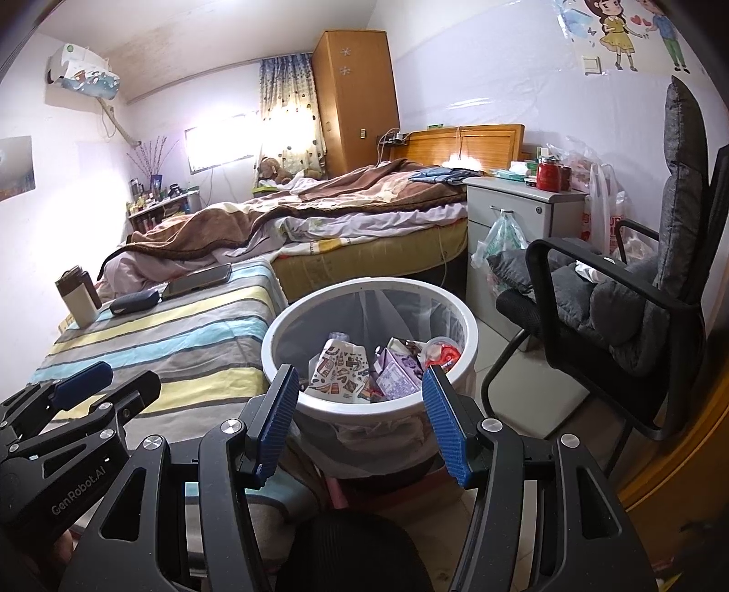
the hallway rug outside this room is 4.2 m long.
Prompt: Out of pixel (x=283, y=492) and the point seen at (x=442, y=353), which one is the farther away?
Response: the point seen at (x=442, y=353)

Prompt: Is pixel (x=266, y=221) less than 50 cm away from where the picture was taken? Yes or no?
Response: no

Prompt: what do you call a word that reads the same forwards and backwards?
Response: a palindrome

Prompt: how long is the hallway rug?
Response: the hallway rug is 4.2 m long.

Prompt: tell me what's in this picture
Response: a cluttered bedroom with an unmade bed, a cushioned chair, a striped cloth-covered surface and a lined bin with rubbish in it, seen past black gripper jaws with blue pads.

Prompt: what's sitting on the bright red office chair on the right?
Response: the chair is actually black and grey, and it has grey cushions on it.

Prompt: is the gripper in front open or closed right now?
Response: it's open

Prompt: Which of pixel (x=211, y=222) and the white-rimmed trash bin seen at (x=368, y=285) is at the front, depth-wise?
Response: the white-rimmed trash bin seen at (x=368, y=285)

